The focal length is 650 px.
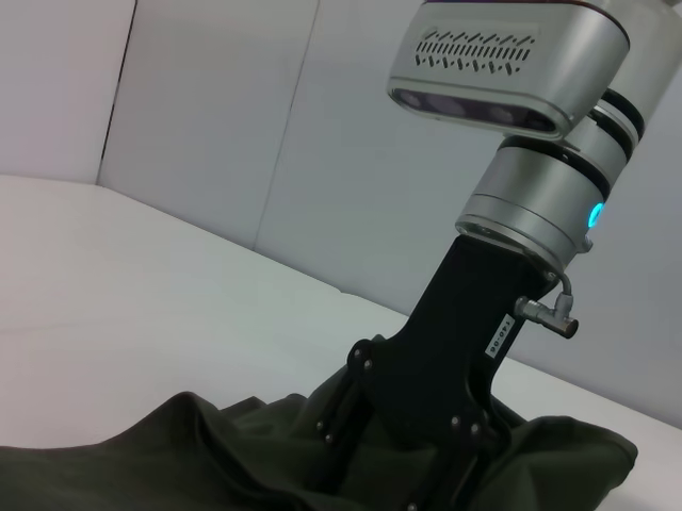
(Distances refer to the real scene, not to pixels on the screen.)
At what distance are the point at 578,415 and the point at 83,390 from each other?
529 millimetres

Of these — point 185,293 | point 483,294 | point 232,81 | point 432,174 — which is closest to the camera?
point 483,294

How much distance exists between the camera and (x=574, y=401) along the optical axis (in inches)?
30.60

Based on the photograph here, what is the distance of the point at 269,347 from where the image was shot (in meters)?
0.650

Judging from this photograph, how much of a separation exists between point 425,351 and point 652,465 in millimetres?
444

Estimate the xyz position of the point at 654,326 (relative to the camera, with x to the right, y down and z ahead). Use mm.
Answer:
(395, 82, 807)

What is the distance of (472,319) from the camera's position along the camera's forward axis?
31.1 cm

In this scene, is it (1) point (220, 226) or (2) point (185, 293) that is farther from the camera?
(1) point (220, 226)

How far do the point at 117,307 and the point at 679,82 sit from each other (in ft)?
2.265

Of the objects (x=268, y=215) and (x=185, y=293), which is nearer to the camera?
(x=185, y=293)

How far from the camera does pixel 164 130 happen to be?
1164 millimetres

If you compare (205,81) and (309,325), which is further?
(205,81)

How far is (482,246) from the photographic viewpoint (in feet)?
1.053

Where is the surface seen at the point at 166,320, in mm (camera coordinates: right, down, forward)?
(-164, 60, 640)

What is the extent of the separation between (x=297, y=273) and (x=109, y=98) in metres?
0.506

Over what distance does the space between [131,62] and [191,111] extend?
165 millimetres

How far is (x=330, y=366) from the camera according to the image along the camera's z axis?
0.646 metres

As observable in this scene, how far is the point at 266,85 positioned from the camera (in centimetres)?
106.2

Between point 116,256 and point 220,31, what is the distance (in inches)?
19.00

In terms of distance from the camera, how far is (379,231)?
3.191 ft

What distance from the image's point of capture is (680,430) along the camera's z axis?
2.618ft

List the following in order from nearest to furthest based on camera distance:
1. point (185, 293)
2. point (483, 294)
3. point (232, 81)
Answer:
point (483, 294)
point (185, 293)
point (232, 81)

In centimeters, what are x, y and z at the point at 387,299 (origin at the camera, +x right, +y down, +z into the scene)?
(8.0, 5.9, 96.9)
